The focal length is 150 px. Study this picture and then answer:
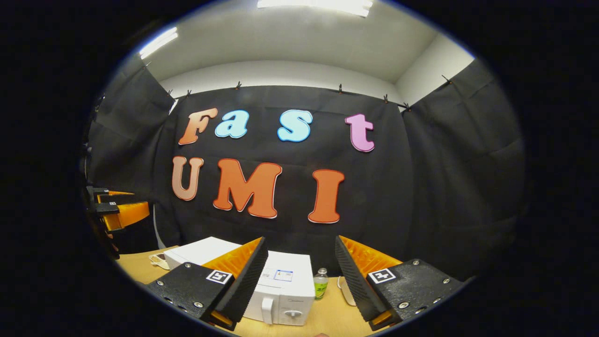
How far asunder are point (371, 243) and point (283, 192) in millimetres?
579

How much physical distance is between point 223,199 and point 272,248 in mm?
379

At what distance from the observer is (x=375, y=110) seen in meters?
0.864

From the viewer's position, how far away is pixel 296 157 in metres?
0.759

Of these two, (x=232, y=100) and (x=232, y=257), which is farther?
(x=232, y=100)

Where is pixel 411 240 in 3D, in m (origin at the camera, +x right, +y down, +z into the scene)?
(0.650, 0.451, 0.599)

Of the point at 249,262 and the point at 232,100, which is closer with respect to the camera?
the point at 249,262

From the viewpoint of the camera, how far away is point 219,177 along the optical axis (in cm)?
69.3

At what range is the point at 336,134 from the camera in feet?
2.620

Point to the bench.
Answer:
(327, 318)

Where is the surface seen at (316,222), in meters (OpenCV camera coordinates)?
(0.075, 0.277, 0.695)

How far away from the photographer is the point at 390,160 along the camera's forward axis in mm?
765

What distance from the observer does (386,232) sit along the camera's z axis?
2.183 ft

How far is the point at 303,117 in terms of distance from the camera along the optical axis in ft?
2.653

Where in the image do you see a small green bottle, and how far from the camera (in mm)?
(320, 283), 388 mm

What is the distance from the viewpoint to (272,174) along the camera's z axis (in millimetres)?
733

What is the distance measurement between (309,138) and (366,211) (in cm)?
53.6

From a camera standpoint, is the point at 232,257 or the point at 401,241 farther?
the point at 401,241

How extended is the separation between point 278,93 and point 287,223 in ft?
2.975
